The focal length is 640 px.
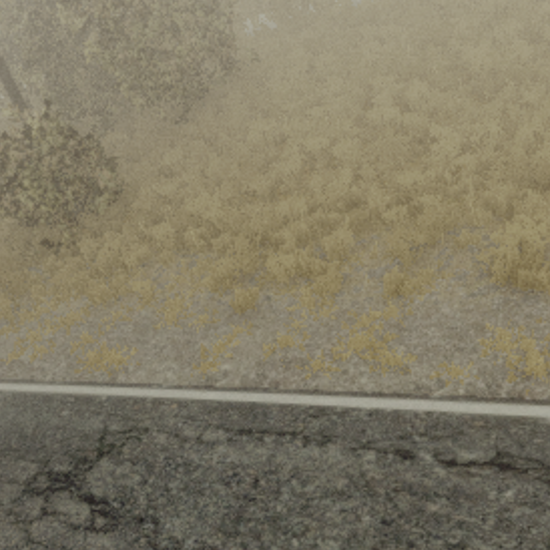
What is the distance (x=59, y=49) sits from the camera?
16478 millimetres

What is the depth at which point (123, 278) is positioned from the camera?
11795 mm

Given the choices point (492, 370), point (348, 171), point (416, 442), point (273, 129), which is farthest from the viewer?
point (273, 129)

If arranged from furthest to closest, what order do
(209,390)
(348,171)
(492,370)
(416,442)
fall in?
(348,171), (209,390), (492,370), (416,442)

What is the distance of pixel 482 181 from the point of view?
36.2 feet

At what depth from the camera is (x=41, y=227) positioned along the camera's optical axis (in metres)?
14.1

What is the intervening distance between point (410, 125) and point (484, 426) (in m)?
7.05

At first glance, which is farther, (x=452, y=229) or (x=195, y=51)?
(x=195, y=51)

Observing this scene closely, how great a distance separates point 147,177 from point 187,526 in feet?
31.6

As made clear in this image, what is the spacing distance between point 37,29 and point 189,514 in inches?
551

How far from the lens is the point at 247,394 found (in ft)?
27.4

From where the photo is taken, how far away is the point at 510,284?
28.9ft

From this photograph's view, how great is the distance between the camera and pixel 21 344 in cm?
1137

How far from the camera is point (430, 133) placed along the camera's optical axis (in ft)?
40.9

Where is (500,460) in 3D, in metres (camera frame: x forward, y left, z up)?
(6.48, -2.26, -1.91)

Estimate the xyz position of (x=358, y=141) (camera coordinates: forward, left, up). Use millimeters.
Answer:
(13521, -1551, 2448)

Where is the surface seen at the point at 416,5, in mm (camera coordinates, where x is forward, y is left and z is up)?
(16323, -3067, 5834)

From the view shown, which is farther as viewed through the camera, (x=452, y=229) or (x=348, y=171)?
(x=348, y=171)

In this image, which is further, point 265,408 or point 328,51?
point 328,51

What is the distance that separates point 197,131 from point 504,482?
11.7 meters

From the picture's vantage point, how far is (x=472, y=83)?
13.5 meters

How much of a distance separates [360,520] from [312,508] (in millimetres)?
547

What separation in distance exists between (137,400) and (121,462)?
3.82ft
